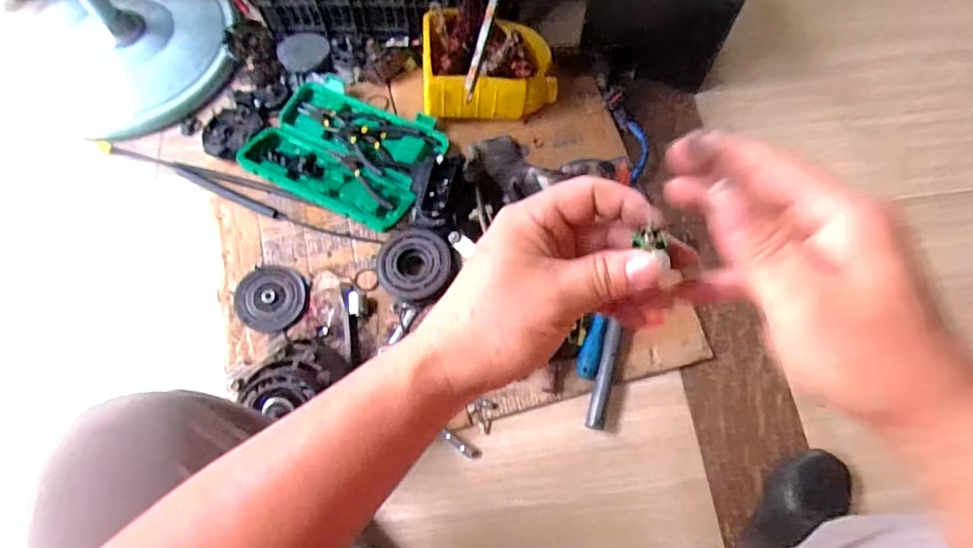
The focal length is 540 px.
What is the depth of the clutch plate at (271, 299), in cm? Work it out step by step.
Opposite edges: (233, 299), (309, 299)
Actual span ≈ 11.6 cm
Apparent span = 309 − 233 = 76 px
Distance = focal length × actual span / apparent span = 540 × 11.6 / 76 = 82.4 cm
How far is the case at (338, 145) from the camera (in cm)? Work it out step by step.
Opposite edges: (257, 133), (413, 206)
Actual span ≈ 28.7 cm
Apparent span = √((413 − 257)² + (206 − 133)²) = 172 px
Distance = focal length × actual span / apparent span = 540 × 28.7 / 172 = 90.1 cm
